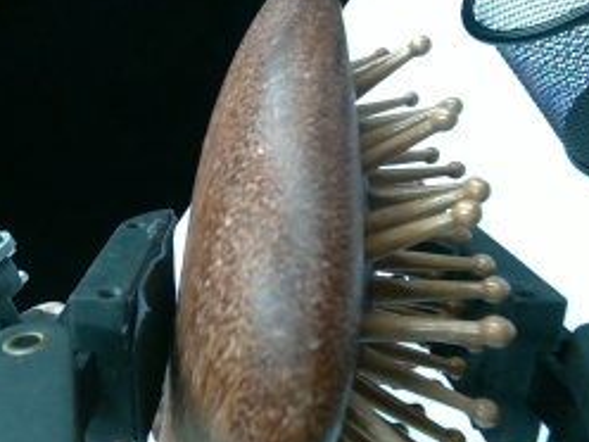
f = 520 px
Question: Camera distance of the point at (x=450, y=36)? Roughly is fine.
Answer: 41 centimeters.

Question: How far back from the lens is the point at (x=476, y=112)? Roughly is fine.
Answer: 34 centimeters.

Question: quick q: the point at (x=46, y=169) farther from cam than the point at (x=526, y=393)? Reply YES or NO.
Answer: YES.

